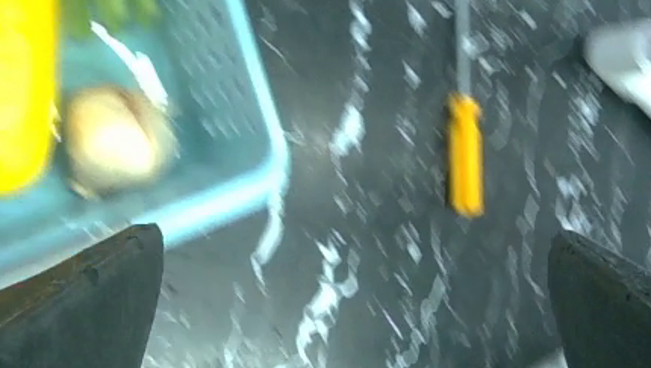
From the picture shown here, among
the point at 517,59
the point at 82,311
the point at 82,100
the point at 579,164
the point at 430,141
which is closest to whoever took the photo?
the point at 82,311

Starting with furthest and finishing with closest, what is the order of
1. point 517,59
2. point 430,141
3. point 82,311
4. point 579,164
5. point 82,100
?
point 579,164 > point 517,59 > point 430,141 > point 82,100 > point 82,311

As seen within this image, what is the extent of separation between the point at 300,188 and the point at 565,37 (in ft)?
0.735

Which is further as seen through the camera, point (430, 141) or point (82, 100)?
point (430, 141)

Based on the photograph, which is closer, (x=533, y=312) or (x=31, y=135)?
(x=31, y=135)

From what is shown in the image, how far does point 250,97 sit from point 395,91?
14.1 cm

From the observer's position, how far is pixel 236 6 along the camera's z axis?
0.248 m

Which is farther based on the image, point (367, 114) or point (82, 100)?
point (367, 114)

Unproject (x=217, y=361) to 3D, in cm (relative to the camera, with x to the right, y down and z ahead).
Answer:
(-5.5, 9.0, 34.1)

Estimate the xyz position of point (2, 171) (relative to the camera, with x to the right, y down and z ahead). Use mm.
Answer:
(-119, -5, 247)

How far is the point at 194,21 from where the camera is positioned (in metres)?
0.276

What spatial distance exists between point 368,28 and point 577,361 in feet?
0.898

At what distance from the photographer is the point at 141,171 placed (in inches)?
10.72

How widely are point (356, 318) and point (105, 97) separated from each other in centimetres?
18.6

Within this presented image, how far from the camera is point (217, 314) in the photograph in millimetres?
339

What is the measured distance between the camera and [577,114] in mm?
450

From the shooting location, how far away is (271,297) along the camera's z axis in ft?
1.156

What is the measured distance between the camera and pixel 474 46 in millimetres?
405

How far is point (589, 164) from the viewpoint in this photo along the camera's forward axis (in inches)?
18.01

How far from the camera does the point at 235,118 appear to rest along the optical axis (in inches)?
10.96

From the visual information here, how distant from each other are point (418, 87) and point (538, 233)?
13.7cm

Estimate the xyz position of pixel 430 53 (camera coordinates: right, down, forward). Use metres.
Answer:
(0.064, -0.079, 0.391)

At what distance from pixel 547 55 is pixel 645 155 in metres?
0.125
